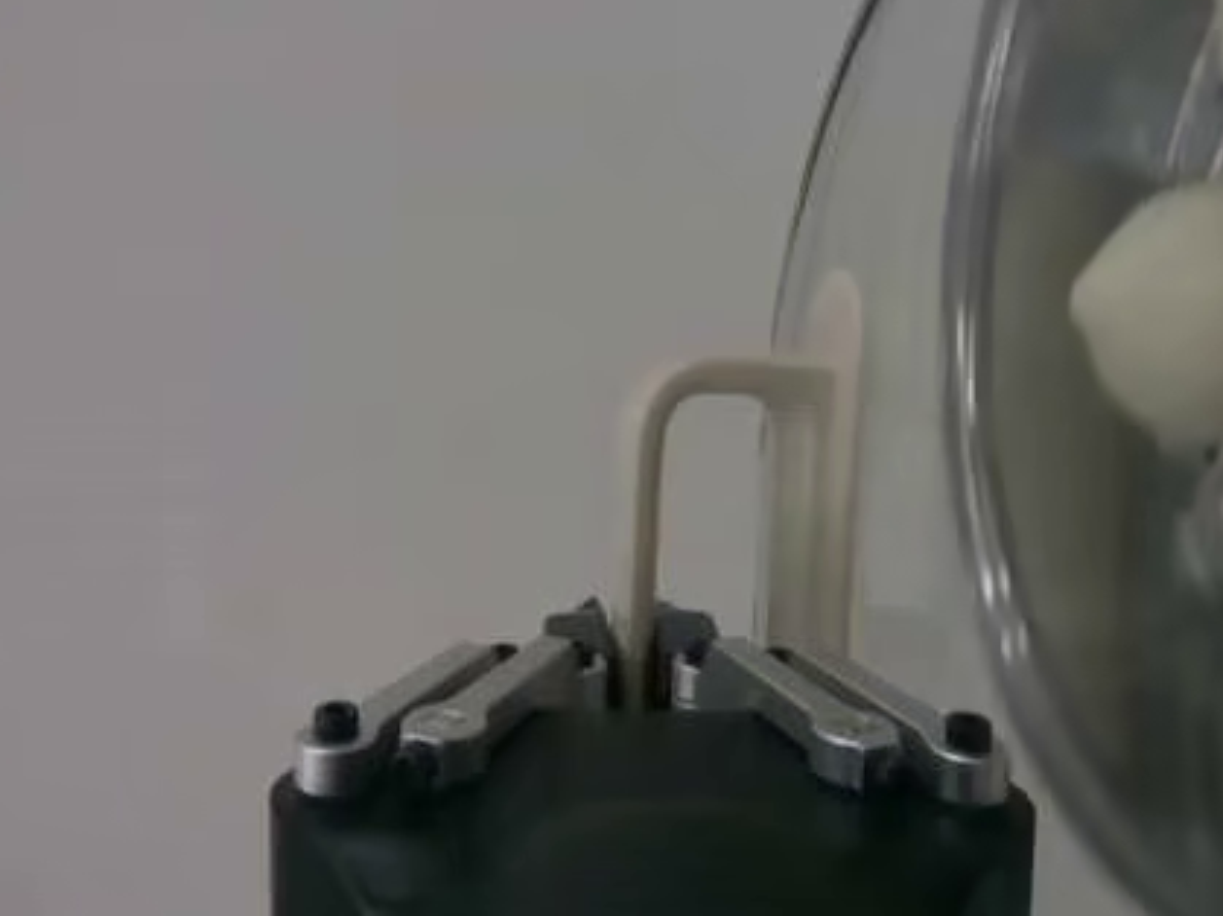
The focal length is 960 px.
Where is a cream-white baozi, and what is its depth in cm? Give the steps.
Pixel: (1209, 284)
Endpoints: (1206, 185), (1206, 439)
Size in the image = 439 - 185 = 254 px
Physical size ≈ 7.0 cm
Depth = focal length × physical size / size in the image = 960 × 7.0 / 254 = 26.5 cm
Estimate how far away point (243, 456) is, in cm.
54.6
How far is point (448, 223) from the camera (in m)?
0.54
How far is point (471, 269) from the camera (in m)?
0.54
